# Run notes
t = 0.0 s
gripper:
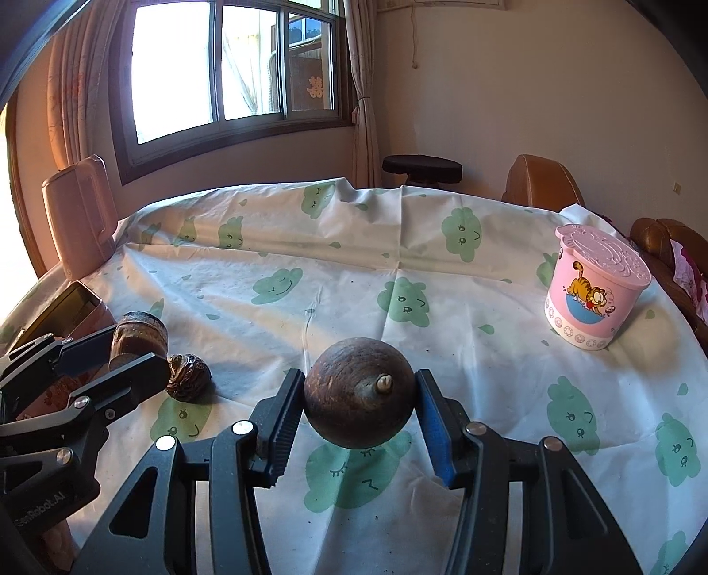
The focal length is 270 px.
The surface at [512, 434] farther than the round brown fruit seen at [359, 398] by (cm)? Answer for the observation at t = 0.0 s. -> 4 cm.
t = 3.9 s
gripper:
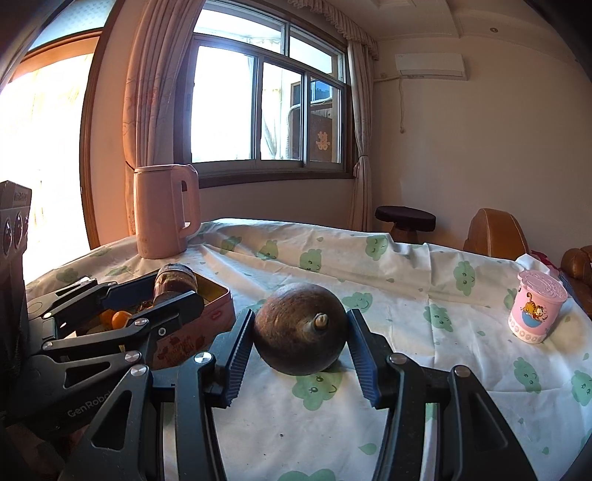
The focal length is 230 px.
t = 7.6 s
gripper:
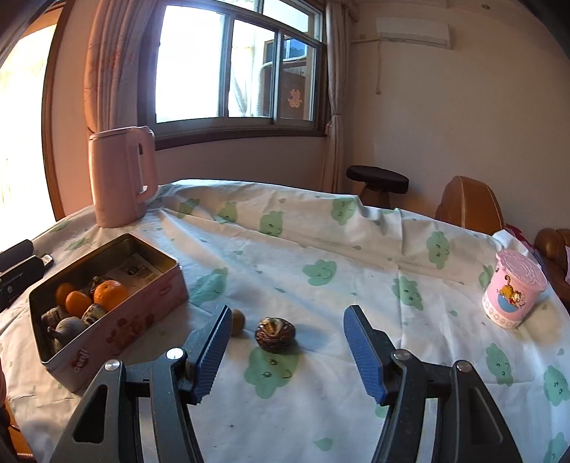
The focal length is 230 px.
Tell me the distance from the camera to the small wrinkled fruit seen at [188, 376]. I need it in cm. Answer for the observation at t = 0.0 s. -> 15 cm.
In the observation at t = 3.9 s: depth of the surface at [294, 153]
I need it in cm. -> 181 cm.
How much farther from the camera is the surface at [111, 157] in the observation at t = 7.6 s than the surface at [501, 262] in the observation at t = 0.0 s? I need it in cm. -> 10 cm.
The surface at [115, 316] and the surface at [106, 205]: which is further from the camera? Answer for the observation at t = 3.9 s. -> The surface at [106, 205].
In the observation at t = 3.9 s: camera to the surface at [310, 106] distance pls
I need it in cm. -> 167 cm.
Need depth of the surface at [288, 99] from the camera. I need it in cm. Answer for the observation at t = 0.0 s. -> 138 cm.
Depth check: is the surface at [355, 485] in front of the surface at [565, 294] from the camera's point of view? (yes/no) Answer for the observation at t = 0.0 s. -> Yes.
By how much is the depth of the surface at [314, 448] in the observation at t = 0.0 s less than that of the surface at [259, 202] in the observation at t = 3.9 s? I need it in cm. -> 139 cm.
